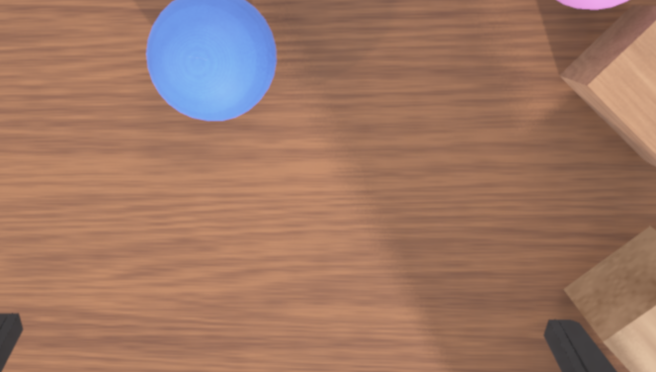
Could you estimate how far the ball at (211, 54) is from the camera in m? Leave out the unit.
0.183
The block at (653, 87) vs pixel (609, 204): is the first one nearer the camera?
Yes
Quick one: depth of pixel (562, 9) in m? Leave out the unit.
0.217
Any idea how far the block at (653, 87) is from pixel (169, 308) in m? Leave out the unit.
0.197
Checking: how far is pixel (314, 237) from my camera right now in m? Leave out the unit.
0.244
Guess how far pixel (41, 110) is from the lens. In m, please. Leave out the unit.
0.232
